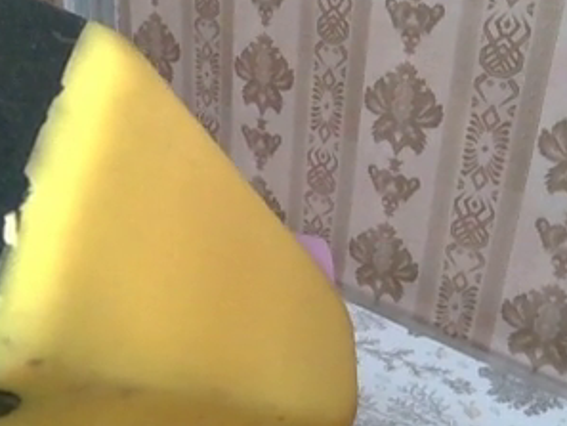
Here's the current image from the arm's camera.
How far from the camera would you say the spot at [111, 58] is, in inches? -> 2.4
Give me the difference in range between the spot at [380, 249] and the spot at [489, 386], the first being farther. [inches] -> 4.4
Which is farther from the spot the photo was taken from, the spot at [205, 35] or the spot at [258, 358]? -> spot at [205, 35]
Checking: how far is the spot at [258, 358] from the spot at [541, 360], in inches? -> 22.7
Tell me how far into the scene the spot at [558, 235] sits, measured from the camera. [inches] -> 21.9
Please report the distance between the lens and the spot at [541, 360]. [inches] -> 23.4
